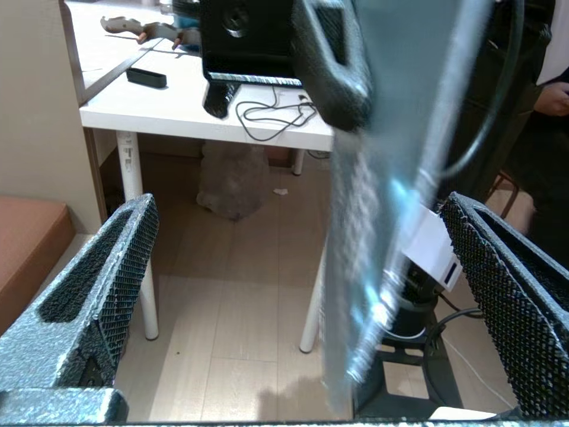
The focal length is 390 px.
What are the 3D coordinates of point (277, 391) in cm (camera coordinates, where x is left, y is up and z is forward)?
(2.0, -49.4, 106.1)

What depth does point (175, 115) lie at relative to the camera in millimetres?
711

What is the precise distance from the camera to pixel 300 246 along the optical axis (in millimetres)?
1558

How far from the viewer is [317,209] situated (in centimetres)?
178.1

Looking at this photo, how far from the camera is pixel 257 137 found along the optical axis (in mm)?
706

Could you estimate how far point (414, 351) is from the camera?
58.8 cm

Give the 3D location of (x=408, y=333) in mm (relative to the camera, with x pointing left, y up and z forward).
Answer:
(-185, -180, 584)

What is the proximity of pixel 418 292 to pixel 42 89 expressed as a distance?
706 millimetres

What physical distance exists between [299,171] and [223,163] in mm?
551

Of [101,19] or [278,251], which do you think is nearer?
[101,19]

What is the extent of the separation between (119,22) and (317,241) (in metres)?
1.036

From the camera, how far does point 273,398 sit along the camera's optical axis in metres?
1.047

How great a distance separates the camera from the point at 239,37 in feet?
0.487

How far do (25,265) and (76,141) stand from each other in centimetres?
24.6

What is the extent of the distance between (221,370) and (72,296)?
1.104 metres

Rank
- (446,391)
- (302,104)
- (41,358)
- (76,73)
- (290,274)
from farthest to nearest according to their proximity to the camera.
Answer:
(290,274), (302,104), (76,73), (446,391), (41,358)

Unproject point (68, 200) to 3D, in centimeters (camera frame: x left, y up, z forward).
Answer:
(46.1, 2.9, 79.9)

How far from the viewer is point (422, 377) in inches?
22.00

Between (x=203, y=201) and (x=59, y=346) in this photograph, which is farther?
(x=203, y=201)

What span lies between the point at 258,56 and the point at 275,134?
551mm

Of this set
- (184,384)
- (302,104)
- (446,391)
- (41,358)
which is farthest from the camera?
(184,384)

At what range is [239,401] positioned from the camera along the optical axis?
1025mm
